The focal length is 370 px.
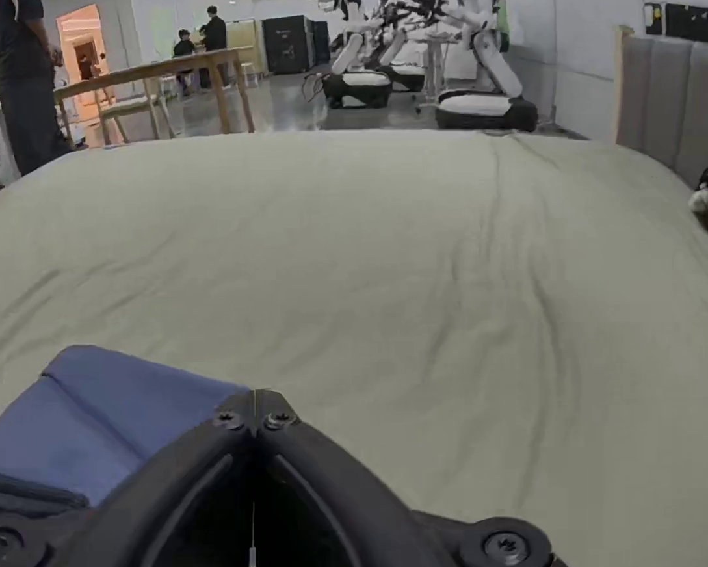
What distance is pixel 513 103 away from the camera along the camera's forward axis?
2.139m

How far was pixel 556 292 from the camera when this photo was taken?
1.325 ft

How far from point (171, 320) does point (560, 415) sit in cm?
38.1

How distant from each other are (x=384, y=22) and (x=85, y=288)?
375.0 cm

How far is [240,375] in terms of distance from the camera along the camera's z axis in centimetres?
30.5

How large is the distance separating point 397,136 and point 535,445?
86.6 centimetres

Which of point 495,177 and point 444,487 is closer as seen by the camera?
point 444,487

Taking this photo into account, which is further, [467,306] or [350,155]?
[350,155]

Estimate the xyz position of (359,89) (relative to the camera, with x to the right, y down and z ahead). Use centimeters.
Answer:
(13.7, -190.0, 335.0)

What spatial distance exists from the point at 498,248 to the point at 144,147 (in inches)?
42.71

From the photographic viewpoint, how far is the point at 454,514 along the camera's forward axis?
21.8cm

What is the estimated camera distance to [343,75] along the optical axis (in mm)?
3323

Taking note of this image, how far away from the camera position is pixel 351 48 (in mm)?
3230

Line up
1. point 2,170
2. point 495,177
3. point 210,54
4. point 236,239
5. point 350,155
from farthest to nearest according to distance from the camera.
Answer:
point 2,170 → point 210,54 → point 350,155 → point 495,177 → point 236,239

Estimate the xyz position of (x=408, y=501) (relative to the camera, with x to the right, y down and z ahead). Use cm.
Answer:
(4.4, 14.6, 22.7)

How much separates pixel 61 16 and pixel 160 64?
684.9 centimetres

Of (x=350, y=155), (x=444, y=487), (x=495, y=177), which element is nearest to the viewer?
(x=444, y=487)

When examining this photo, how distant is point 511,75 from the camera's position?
212.6 centimetres

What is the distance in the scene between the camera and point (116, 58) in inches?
200.36

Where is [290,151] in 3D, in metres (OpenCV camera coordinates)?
(-0.146, -0.318, 0.845)

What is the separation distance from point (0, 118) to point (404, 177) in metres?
2.687

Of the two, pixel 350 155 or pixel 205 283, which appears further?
pixel 350 155

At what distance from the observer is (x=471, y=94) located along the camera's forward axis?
2.226m
